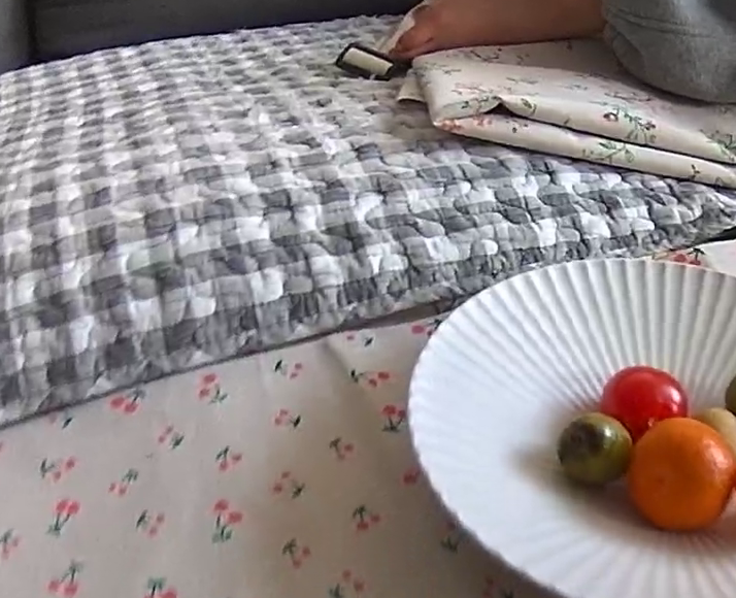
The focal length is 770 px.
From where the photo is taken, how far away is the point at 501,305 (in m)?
0.345

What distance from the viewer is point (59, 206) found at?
1.345ft

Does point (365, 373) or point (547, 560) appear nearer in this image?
point (547, 560)

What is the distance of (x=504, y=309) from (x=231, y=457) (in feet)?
0.453

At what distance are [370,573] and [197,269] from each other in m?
0.186

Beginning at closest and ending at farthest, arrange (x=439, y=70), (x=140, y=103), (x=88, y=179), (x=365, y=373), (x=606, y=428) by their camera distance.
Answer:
(x=606, y=428) → (x=365, y=373) → (x=88, y=179) → (x=439, y=70) → (x=140, y=103)

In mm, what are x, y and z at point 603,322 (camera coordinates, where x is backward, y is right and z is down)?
(-349, 110, 9)

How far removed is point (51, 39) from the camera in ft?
2.579

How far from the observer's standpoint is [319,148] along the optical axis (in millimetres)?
465

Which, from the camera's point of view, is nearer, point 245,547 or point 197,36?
point 245,547

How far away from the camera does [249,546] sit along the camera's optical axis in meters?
0.287

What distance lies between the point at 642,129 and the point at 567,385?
0.213m

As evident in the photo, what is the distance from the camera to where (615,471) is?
0.276 meters

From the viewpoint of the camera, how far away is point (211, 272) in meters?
0.386

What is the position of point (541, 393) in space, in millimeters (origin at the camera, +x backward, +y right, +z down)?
(-322, 74, 40)

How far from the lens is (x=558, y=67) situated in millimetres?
578

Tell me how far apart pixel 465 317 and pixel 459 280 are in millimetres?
67

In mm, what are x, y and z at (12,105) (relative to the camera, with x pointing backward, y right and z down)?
(-642, -330, -189)

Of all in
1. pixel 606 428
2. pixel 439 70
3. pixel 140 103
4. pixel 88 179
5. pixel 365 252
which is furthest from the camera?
pixel 140 103

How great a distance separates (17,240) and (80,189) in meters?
0.052

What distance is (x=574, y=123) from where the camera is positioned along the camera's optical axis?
456mm

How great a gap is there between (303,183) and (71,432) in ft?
0.608

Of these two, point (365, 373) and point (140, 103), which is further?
point (140, 103)
